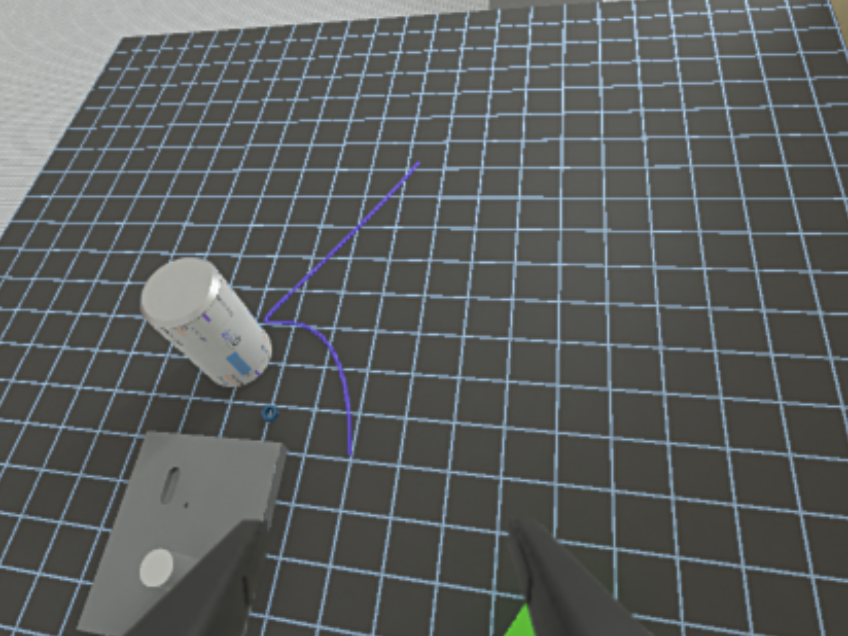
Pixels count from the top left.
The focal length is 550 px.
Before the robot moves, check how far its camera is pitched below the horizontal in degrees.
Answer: 59
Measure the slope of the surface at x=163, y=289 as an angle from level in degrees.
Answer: 0
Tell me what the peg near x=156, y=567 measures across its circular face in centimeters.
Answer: 2.4
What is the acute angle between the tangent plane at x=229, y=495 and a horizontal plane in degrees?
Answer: 0
